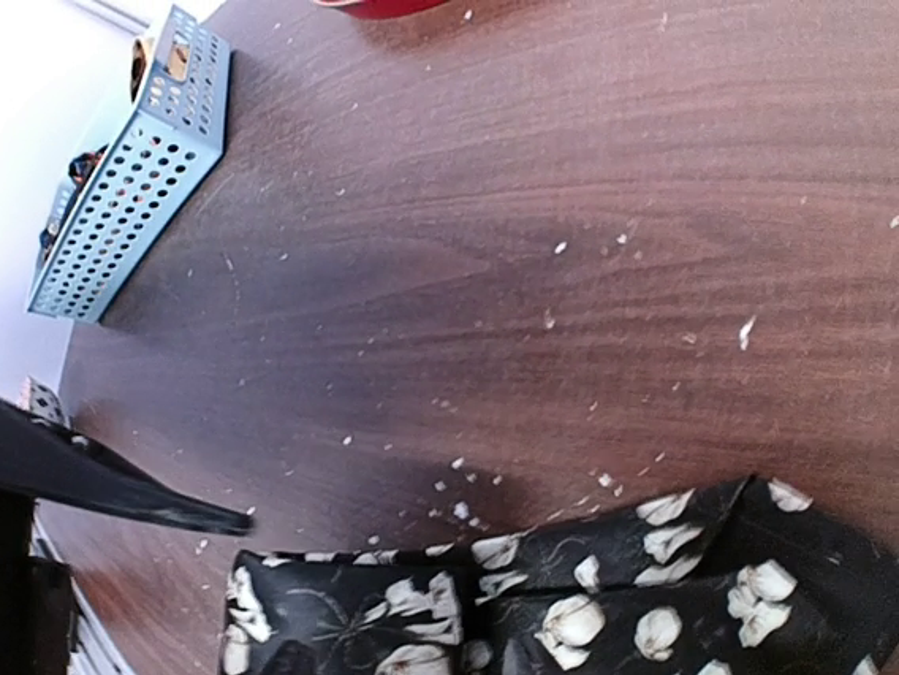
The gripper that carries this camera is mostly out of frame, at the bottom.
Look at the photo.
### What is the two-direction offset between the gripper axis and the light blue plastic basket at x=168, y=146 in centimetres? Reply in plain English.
To line the gripper up with the light blue plastic basket, it should move 17.3 centimeters left and 10.6 centimeters up.

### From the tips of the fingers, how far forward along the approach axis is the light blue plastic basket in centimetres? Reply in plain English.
Counting only the direction the gripper points, the light blue plastic basket is ahead of the jaw tips by 32.3 centimeters.

